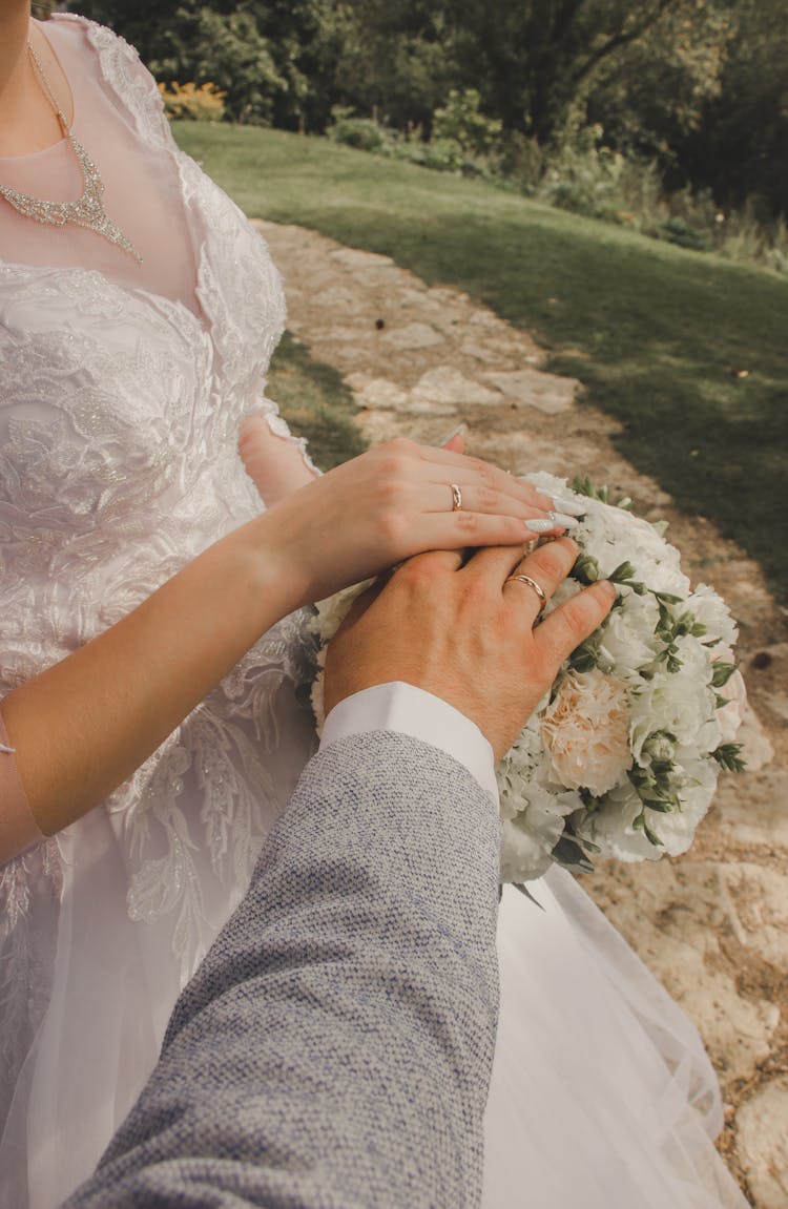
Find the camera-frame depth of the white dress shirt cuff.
50.4 cm

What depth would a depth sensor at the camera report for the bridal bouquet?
60.9 cm

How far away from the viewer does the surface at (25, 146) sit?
74.9 cm

